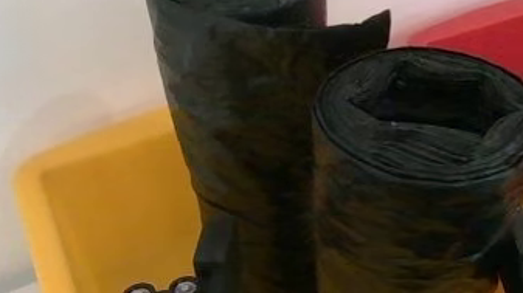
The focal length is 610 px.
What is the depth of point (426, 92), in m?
0.135
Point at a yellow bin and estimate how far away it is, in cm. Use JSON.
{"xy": [109, 211], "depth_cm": 25.8}
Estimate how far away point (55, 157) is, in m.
0.240
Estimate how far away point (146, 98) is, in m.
0.263
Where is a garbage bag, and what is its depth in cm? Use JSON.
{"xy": [430, 135], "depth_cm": 12.0}
